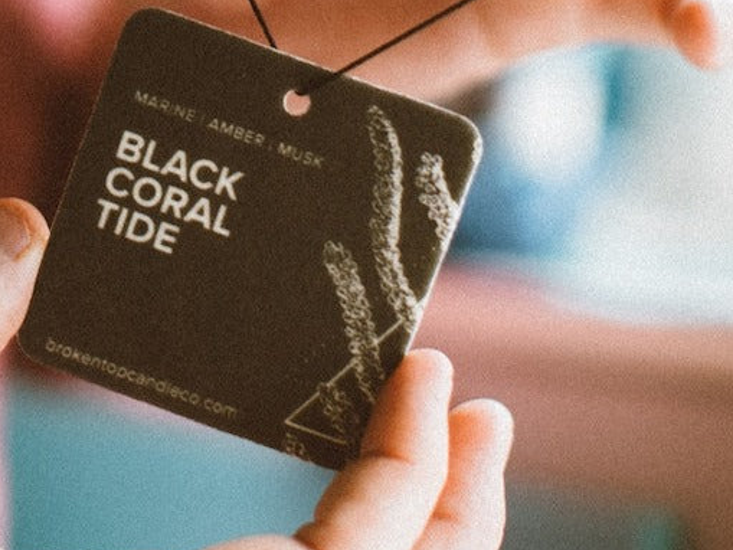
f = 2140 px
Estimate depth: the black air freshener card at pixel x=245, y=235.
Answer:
Roughly 37.8 centimetres.
